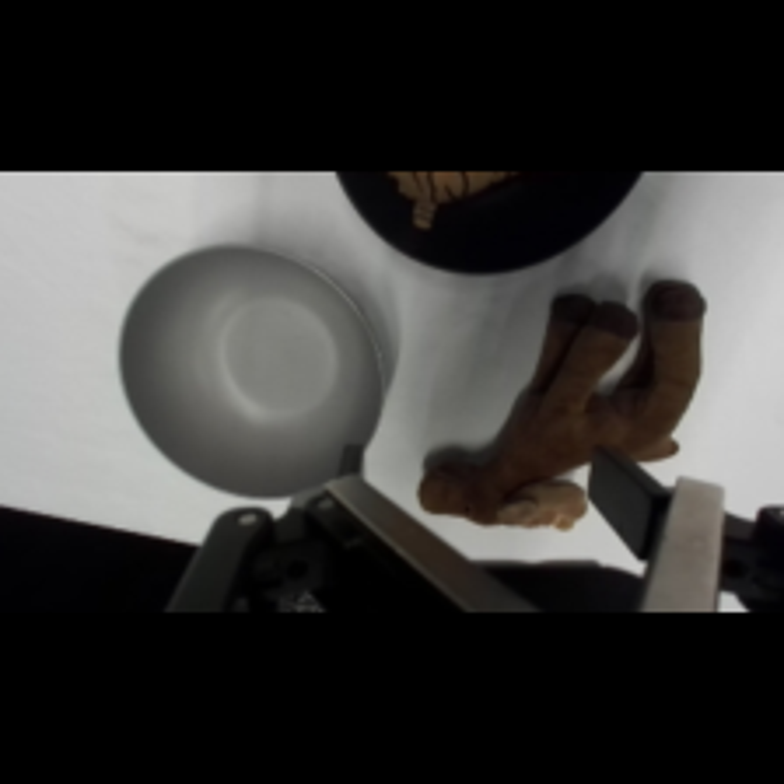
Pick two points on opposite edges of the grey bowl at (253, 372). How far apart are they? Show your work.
Real size ≈ 16.9 cm
Opposite edges: (253, 253), (253, 495)
Apparent size = 495 - 253 = 242 px
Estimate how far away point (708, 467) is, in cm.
33.4
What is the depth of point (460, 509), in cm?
31.4
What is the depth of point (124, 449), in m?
0.367
